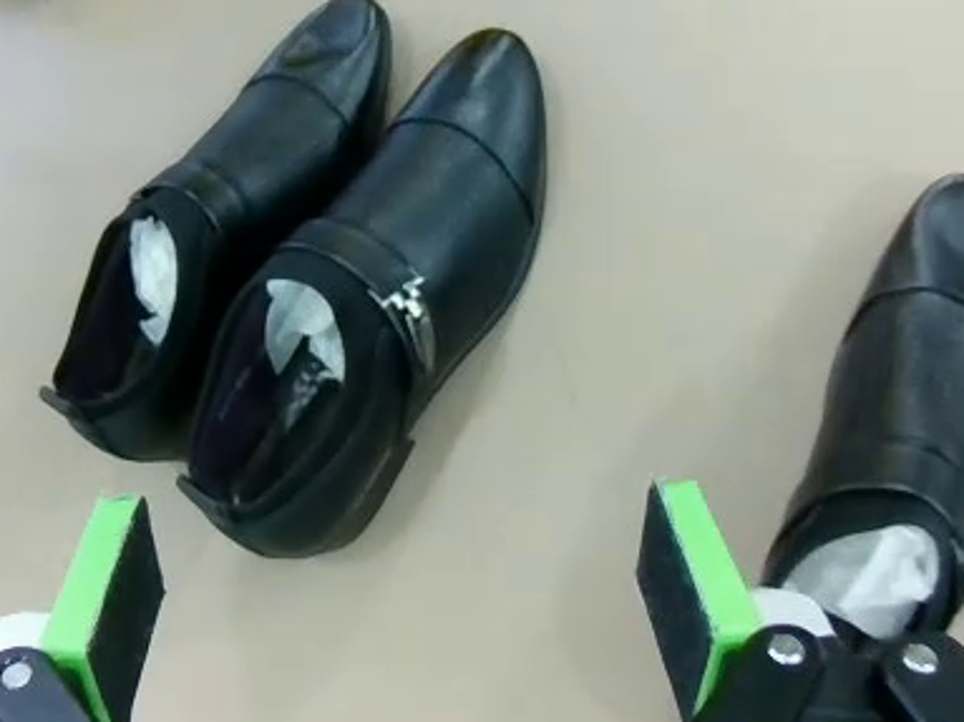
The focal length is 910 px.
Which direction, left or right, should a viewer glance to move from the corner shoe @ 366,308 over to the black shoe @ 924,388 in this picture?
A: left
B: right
B: right
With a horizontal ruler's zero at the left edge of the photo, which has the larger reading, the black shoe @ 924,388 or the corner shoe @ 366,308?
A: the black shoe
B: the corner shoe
A: the black shoe
